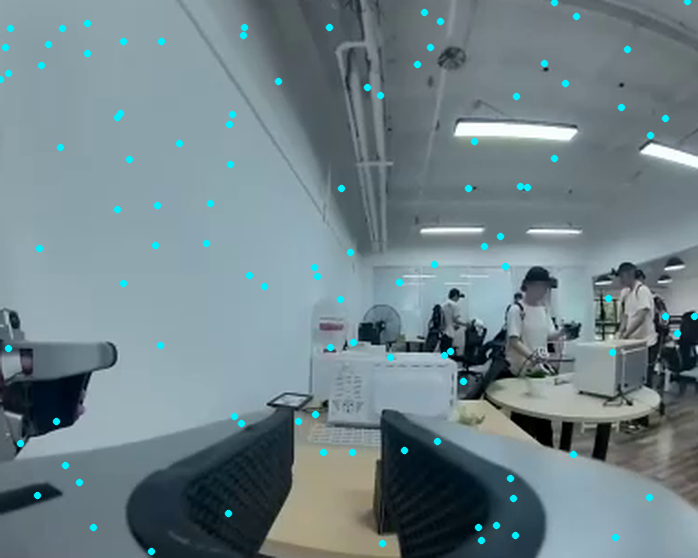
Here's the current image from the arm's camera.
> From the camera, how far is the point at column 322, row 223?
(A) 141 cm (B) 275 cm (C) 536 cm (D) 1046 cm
(B)
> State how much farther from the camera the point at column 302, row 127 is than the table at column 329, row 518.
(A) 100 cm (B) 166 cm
(B)
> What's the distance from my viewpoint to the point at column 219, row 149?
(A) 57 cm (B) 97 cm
(B)
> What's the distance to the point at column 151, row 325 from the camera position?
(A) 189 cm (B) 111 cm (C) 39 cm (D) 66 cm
(D)
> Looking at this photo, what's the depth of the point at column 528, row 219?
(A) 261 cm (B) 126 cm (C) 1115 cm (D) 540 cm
(D)
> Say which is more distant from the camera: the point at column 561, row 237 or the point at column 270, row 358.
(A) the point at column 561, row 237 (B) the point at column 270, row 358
(A)
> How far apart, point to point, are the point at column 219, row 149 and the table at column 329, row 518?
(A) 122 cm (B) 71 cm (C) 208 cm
(A)
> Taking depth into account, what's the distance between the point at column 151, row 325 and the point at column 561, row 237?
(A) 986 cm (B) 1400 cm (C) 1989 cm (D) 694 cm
(D)
